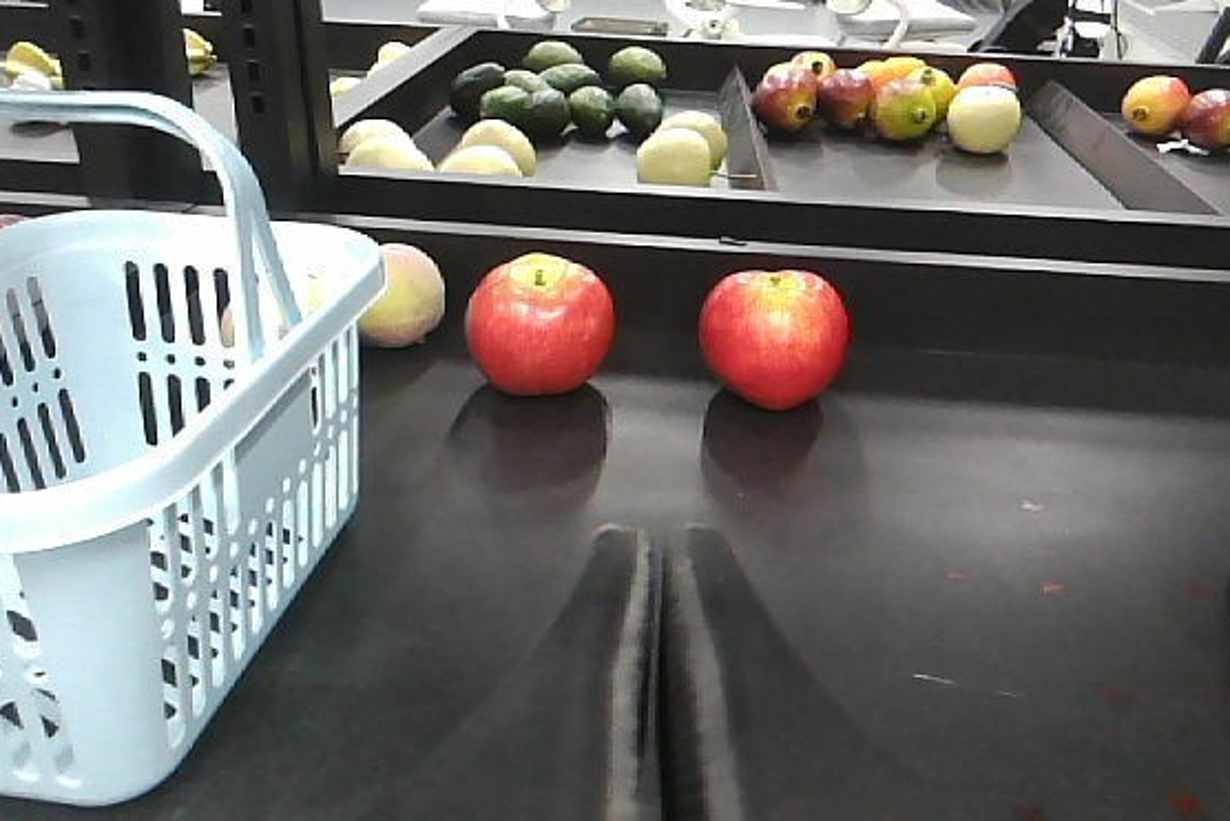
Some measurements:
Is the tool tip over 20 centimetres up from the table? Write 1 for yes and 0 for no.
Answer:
1
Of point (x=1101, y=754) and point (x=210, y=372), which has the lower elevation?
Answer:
point (x=1101, y=754)
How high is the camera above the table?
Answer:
35.0 centimetres
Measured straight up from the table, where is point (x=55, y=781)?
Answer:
2.2 centimetres
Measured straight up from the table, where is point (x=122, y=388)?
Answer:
5.6 centimetres
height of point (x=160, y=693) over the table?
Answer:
5.1 centimetres
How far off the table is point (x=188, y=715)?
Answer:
2.9 centimetres
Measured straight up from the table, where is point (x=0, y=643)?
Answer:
9.0 centimetres
